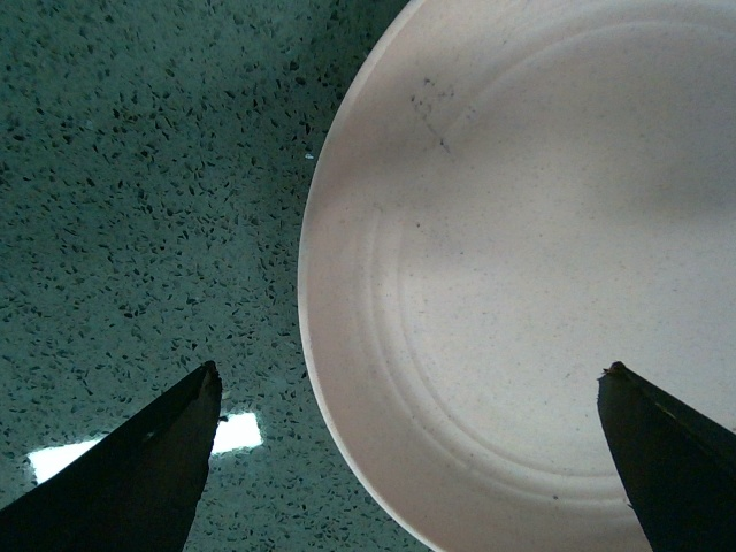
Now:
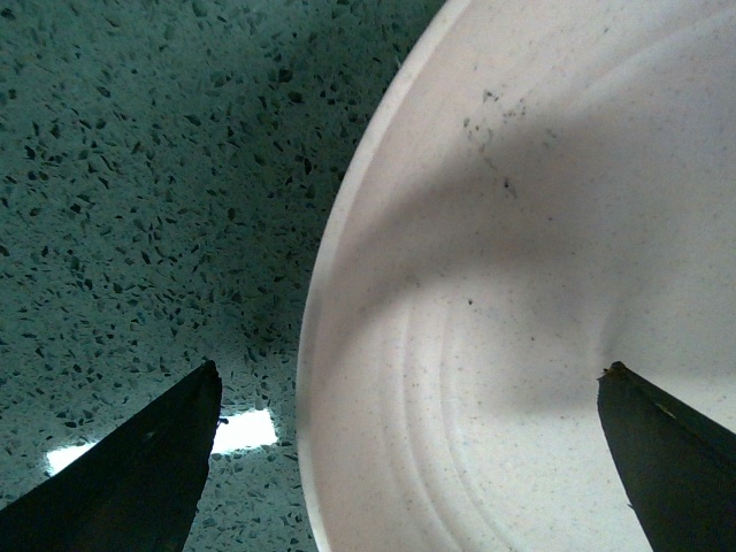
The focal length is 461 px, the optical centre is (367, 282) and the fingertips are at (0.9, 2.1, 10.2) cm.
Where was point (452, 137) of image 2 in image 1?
[403, 108]
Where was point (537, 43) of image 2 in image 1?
[459, 48]
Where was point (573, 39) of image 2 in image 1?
[483, 47]
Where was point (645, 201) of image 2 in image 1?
[536, 157]
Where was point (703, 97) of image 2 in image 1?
[571, 88]
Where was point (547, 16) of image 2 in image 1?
[463, 32]
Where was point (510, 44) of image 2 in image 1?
[439, 49]
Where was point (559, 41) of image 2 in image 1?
[474, 48]
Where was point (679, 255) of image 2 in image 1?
[560, 196]
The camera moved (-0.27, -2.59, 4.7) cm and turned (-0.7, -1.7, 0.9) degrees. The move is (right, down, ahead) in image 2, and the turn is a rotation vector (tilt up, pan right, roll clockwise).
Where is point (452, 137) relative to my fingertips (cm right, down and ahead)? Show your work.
Match in image 1: (403, 108)
Lens distortion: small
With the camera's turn undone = (403, 108) rotated by (0.7, 1.7, -0.9) degrees = (414, 100)
Shift in x = 414 - 452 = -38 px
Pixels from centre = 414 - 367 = 47 px
Depth = (focal length · move right - pixels from centre · move ahead) / shift = (461 · (-0.27) - 47 · 4.7) / (-38) = (-124.47 - 220.9) / (-38) = -345.37 / (-38) = 9.1 cm
Right of the camera = (x - centre x) · depth / focal length = (452 - 367) · 9.1 / 461 = 1.7 cm
Down from the camera = (y - centre y) · depth / focal length = (137 - 282) · 9.1 / 461 = -2.9 cm
Offset = (right, down, depth) - fingertips = (1.7, -2.9, 9.1) - (0.9, 2.1, 10.2) = (0.8, -5.0, -1.1) cm
Between the fingers? no
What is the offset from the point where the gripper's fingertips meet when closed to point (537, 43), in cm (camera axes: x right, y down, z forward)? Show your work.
Match in image 1: (459, 48)
Lens distortion: small
With the camera's turn undone = (459, 48) rotated by (0.7, 1.7, -0.9) degrees = (470, 38)
Shift in x = 470 - 537 = -67 px
Pixels from centre = 470 - 367 = 103 px
Depth = (focal length · move right - pixels from centre · move ahead) / shift = (461 · (-0.27) - 103 · 4.7) / (-67) = (-124.47 - 484.1) / (-67) = -608.57 / (-67) = 9.1 cm
Right of the camera = (x - centre x) · depth / focal length = (537 - 367) · 9.1 / 461 = 3.4 cm
Down from the camera = (y - centre y) · depth / focal length = (43 - 282) · 9.1 / 461 = -4.7 cm
Offset = (right, down, depth) - fingertips = (3.4, -4.7, 9.1) - (0.9, 2.1, 10.2) = (2.5, -6.8, -1.1) cm
Between the fingers? no
